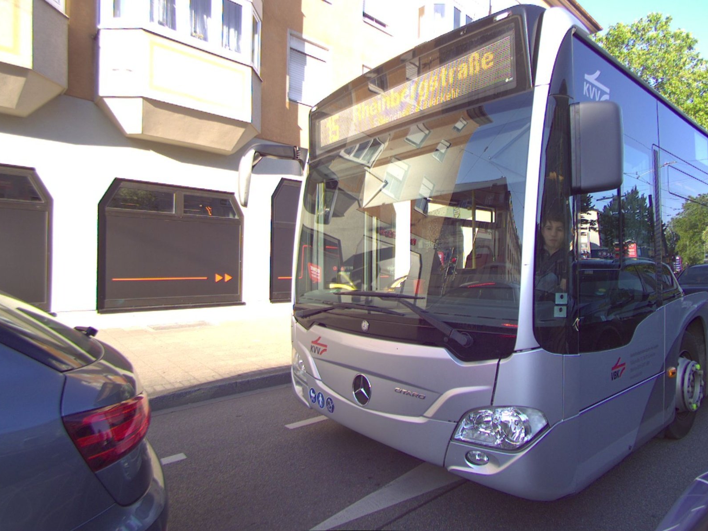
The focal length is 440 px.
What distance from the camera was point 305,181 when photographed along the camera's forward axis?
4.02 m

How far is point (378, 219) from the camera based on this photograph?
15.6ft

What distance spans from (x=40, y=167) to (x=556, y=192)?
27.4ft

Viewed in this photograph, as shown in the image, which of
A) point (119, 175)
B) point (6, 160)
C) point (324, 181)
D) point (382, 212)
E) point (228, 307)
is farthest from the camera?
point (228, 307)

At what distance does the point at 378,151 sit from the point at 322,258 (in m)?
1.22

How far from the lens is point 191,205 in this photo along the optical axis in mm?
18922

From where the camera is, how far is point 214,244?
9.69 metres

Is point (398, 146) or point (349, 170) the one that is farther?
point (349, 170)

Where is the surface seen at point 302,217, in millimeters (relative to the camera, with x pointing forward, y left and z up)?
(4034, 476, 420)

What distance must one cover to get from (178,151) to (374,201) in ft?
22.8

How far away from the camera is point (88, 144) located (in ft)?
26.1

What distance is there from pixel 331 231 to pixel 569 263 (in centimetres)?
212

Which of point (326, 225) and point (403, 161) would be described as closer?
point (403, 161)

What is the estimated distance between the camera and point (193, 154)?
9.24 metres

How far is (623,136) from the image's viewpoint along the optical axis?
234cm

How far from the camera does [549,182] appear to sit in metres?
2.27

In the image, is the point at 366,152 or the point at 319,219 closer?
the point at 366,152

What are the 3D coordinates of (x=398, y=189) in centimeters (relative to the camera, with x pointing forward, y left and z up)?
(328, -33, 54)

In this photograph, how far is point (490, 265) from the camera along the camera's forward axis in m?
2.59

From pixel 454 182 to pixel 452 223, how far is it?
2.46 feet

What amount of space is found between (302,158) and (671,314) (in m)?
3.32

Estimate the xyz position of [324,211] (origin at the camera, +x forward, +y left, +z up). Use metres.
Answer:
(4.09, 0.27, 0.49)

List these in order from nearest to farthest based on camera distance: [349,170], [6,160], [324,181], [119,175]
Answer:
[349,170]
[324,181]
[6,160]
[119,175]
